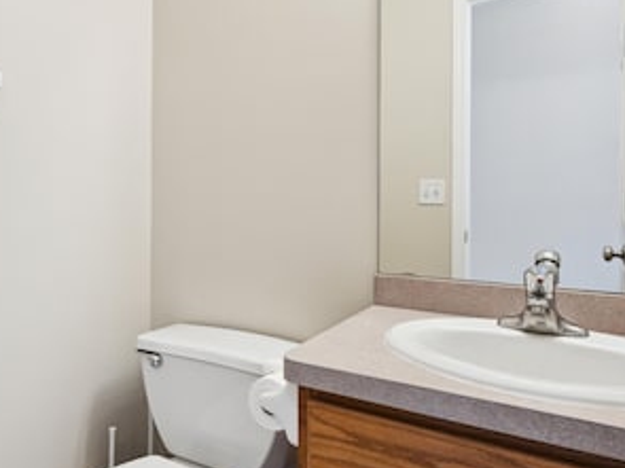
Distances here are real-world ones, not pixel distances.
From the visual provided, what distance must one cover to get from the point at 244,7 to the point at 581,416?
1.29 metres

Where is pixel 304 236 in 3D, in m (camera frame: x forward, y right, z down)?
(1.57, -0.04, 0.00)

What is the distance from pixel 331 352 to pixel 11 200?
86cm

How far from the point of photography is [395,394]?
2.99 ft

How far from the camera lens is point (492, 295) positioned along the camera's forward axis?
1373mm

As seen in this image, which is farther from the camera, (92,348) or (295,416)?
(92,348)

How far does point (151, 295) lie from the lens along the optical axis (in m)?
1.80

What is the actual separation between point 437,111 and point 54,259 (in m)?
1.05

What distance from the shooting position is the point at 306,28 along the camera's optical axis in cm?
153

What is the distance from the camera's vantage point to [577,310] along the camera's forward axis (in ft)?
4.29

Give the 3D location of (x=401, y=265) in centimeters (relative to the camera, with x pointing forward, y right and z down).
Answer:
(147, 20, 7)

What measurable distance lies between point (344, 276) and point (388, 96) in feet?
1.55

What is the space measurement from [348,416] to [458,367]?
0.19 metres

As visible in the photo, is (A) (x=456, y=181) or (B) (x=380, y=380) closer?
(B) (x=380, y=380)

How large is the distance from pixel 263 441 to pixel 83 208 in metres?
0.78

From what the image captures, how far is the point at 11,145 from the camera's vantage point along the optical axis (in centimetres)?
128

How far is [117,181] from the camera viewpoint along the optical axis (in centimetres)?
163

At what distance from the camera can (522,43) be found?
1.35 m

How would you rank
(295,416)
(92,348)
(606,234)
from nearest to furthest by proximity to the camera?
(295,416)
(606,234)
(92,348)

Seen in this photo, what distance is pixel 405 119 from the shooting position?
1451mm

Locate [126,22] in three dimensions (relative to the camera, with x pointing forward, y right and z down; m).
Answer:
(1.62, -0.57, -0.65)

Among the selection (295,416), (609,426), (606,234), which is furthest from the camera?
(606,234)
